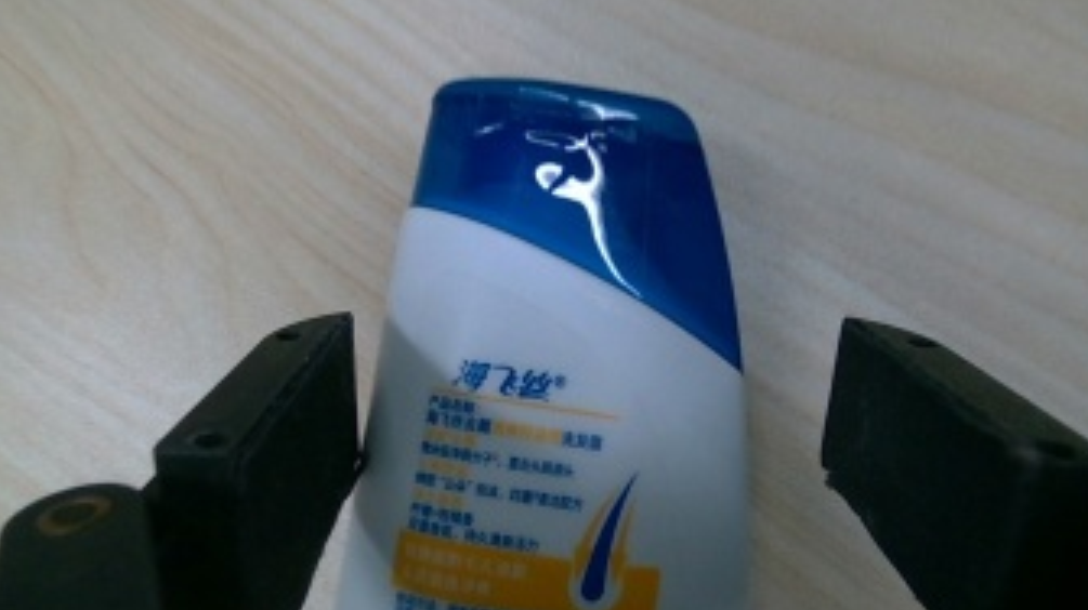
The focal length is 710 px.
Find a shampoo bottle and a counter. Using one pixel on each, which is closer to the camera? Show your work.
Shampoo bottle: at (566, 452), depth ~ 9.2 cm
Counter: at (79, 241), depth ~ 13.7 cm
Comparison: 9.2 < 13.7
Closer: shampoo bottle
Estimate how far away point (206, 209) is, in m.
0.136
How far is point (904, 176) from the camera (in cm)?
12.7
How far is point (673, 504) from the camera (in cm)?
9.5
